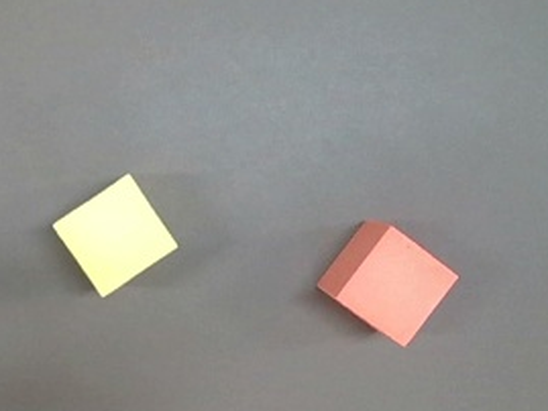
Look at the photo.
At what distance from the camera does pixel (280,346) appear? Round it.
approx. 60cm
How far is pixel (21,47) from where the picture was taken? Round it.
approx. 56cm
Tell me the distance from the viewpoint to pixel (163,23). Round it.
approx. 58cm
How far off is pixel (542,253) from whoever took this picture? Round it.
approx. 63cm
